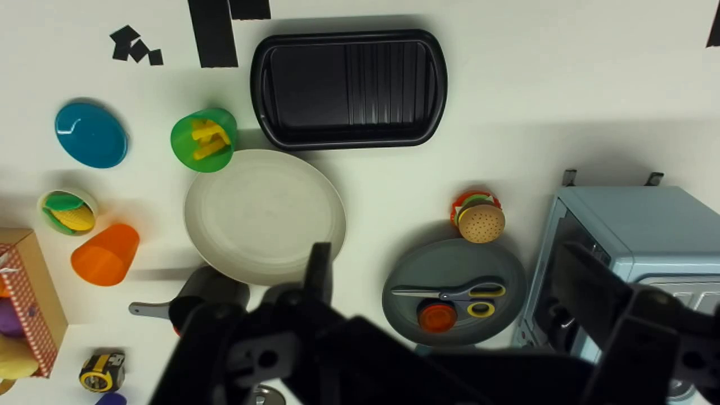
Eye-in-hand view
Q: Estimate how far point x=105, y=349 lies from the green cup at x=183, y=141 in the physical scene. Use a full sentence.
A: A straight line from the green cup at x=183, y=141 to point x=105, y=349 would be 537mm long.
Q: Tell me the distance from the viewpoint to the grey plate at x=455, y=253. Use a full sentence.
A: The camera sees the grey plate at x=455, y=253 at a depth of 694mm.
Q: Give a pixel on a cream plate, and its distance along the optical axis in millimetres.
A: x=264, y=216, 662mm
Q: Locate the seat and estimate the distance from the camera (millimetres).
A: I can't spot any seat.
